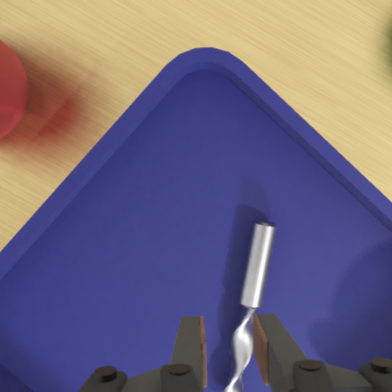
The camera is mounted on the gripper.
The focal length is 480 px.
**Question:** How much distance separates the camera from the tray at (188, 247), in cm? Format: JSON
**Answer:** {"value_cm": 24.0}

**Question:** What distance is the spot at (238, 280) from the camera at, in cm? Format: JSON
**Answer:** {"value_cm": 24.1}

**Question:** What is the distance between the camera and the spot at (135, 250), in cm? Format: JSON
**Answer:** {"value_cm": 24.0}

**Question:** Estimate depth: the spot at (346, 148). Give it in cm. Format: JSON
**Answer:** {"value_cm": 23.7}

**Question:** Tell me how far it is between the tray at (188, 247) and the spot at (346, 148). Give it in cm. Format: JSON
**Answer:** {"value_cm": 9.3}

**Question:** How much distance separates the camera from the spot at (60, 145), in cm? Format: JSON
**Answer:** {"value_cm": 23.8}

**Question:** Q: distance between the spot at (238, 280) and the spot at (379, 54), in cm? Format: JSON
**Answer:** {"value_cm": 13.1}

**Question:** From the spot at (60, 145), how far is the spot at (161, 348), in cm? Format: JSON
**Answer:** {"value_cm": 11.5}

